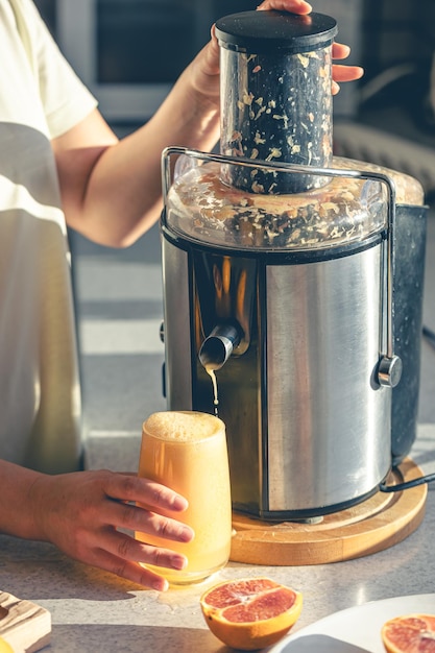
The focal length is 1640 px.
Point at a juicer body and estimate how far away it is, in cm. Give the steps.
Pixel: (286, 370)
Edges: (238, 251), (340, 508)
Size in the image = √((340 - 238)² + (508 - 251)²) = 277 px
Physical size ≈ 22.8 cm
Distance = focal length · physical size / size in the image = 1640 · 22.8 / 277 = 135.0 cm
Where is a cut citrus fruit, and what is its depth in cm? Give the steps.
Pixel: (250, 611)
Edges: (202, 613), (300, 609)
Size in the image = √((300 - 202)² + (613 - 609)²) = 98 px
Physical size ≈ 7.4 cm
Distance = focal length · physical size / size in the image = 1640 · 7.4 / 98 = 123.8 cm
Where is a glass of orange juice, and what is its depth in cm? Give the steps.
Pixel: (196, 480)
Edges: (179, 411), (202, 580)
Size in the image = √((202 - 179)² + (580 - 411)²) = 171 px
Physical size ≈ 13.6 cm
Distance = focal length · physical size / size in the image = 1640 · 13.6 / 171 = 130.4 cm
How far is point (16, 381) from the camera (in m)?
1.555
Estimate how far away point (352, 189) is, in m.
1.356
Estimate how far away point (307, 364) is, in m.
1.339
